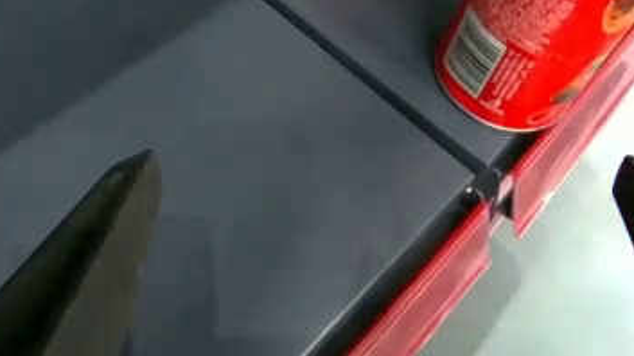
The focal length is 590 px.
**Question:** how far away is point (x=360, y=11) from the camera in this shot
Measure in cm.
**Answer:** about 28.3 cm

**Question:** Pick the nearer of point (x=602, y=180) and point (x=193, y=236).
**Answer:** point (x=193, y=236)

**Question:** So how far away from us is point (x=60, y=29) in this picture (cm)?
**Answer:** about 25.7 cm

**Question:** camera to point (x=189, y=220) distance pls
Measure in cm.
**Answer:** about 22.0 cm

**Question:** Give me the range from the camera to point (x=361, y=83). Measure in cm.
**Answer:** about 26.2 cm

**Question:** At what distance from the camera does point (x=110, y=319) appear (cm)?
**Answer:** about 9.9 cm

